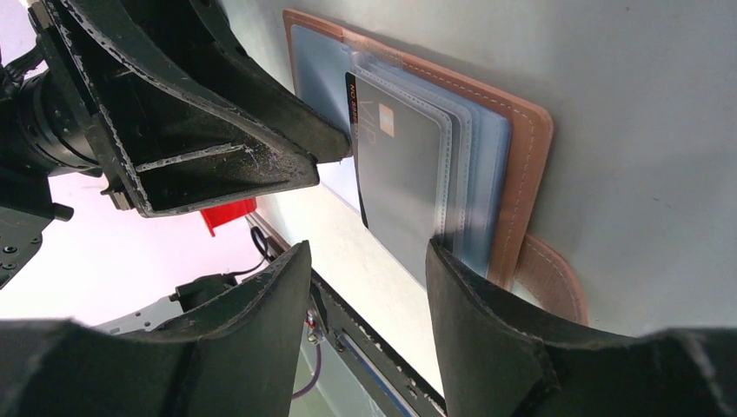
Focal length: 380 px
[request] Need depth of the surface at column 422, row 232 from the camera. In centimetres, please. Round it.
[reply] The z-distance from the camera to the surface at column 422, row 232 is 15cm.
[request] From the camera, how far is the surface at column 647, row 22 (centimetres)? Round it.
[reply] In camera coordinates, the surface at column 647, row 22 has a depth of 7cm.
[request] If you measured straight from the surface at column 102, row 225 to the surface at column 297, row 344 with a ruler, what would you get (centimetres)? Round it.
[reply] The surface at column 102, row 225 and the surface at column 297, row 344 sit about 69cm from each other.
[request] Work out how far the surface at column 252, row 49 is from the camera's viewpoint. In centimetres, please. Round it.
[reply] Relative to the camera, the surface at column 252, row 49 sits at a depth of 28cm.
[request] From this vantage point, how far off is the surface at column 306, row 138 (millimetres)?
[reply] From the viewpoint of this photo, the surface at column 306, row 138 is 189mm away.
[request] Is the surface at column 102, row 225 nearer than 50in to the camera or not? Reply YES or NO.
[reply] YES
